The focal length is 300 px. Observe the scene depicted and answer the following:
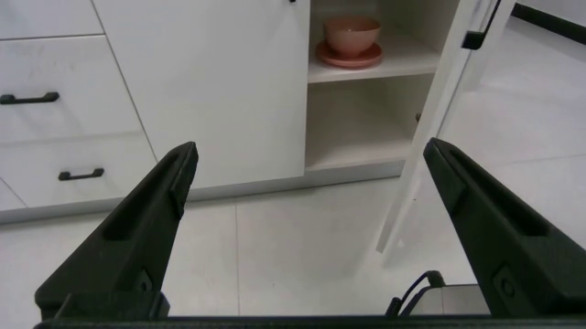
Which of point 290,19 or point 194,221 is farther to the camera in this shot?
point 194,221

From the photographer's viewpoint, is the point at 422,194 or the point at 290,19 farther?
the point at 422,194

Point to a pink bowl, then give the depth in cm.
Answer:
(352,33), 69.6 cm

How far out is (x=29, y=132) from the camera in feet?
2.138

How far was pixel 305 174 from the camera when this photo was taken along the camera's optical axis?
0.921 m

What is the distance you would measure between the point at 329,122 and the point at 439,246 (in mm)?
496

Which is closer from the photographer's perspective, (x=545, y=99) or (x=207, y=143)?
(x=207, y=143)

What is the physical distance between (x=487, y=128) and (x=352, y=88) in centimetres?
60.9

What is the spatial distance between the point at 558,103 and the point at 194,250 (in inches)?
66.48

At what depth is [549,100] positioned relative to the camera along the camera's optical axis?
140.1 cm

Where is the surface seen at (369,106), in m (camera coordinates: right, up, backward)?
(0.267, 0.223, -1.064)

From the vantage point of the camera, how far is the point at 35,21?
0.520 m

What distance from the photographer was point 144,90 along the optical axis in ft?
2.053

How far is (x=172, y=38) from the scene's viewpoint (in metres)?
0.572

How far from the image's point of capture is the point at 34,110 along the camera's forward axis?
2.034ft

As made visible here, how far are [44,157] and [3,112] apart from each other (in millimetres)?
122

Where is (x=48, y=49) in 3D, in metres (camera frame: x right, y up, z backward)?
(-0.455, 0.222, -0.550)

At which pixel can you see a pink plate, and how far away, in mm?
(349, 58), 732 mm

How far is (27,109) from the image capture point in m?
0.617
